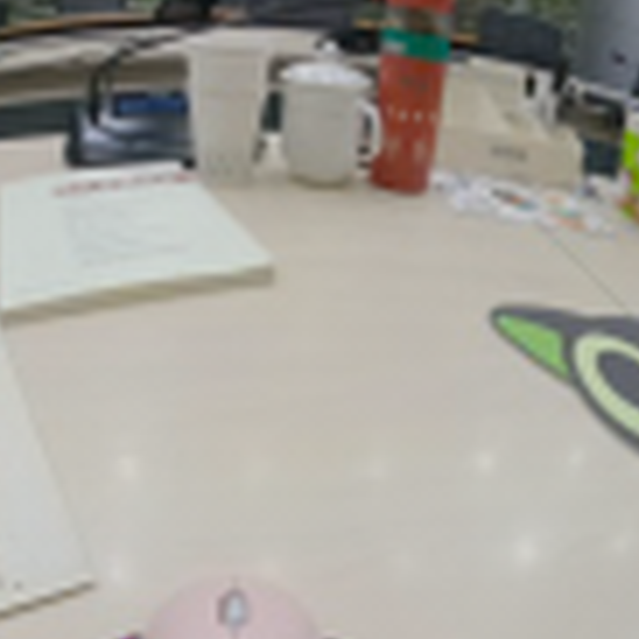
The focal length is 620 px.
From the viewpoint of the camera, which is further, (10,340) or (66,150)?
(66,150)

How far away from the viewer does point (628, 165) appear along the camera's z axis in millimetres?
648

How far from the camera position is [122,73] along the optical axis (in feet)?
5.159

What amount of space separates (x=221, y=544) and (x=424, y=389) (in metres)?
0.150

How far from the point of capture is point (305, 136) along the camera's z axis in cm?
57.1

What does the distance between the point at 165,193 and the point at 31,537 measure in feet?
1.192

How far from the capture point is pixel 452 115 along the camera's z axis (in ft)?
2.360

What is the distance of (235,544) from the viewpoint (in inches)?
8.91

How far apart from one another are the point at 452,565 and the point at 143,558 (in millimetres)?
123

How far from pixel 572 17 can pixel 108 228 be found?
6048 millimetres

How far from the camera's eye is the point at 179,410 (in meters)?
0.291

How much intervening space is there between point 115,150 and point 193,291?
283 millimetres

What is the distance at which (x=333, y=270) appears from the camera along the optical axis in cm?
44.0

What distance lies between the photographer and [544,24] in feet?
10.001

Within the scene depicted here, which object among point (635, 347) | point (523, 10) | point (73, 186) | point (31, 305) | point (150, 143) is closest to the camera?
point (31, 305)

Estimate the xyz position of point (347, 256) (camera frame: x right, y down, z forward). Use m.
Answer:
(0.022, -0.048, 0.464)

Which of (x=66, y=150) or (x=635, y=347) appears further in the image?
(x=66, y=150)

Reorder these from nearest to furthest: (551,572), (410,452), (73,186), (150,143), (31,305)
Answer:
1. (551,572)
2. (410,452)
3. (31,305)
4. (73,186)
5. (150,143)

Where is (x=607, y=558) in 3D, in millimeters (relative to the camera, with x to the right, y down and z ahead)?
(134, 101, 241)

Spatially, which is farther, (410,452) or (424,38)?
(424,38)

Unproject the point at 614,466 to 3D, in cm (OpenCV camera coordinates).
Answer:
(16.0, 7.1, 29.5)

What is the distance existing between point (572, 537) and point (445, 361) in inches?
5.34

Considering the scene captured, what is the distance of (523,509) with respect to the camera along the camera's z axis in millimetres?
262
